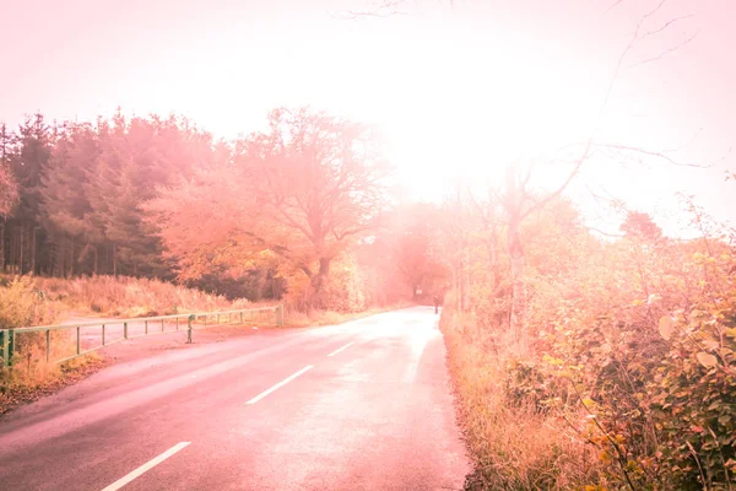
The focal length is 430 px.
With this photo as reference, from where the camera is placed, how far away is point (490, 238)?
2048 cm

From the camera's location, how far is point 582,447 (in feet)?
13.5

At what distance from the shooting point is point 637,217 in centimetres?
843

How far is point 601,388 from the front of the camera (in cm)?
416

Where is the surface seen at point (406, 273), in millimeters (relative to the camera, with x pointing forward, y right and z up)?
(73375, 6611, -4722)

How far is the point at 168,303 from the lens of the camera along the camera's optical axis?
24.0 meters

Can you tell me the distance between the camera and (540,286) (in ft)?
30.8

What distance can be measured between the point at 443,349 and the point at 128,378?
9731 millimetres

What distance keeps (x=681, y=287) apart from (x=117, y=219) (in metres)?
45.9

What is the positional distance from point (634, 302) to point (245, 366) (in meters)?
9.64

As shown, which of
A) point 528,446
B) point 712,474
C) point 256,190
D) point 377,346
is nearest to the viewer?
point 712,474

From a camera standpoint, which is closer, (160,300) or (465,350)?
(465,350)

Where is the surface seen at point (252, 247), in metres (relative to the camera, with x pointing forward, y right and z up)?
(25.12, -6.79, -0.11)

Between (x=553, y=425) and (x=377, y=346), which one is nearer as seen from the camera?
(x=553, y=425)

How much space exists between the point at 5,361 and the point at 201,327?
11814 mm

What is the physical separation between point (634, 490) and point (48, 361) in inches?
438

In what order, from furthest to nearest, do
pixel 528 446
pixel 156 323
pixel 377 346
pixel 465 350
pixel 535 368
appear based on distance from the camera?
pixel 156 323 > pixel 377 346 > pixel 465 350 > pixel 535 368 > pixel 528 446

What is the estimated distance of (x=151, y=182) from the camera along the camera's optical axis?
42438 millimetres

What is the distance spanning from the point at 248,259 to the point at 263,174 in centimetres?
527

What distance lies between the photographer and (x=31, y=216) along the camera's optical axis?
5462 centimetres

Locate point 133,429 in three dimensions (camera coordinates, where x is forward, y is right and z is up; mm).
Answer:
(6102, -3342, -2609)

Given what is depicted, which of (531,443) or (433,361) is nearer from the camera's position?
(531,443)

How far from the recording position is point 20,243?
2280 inches
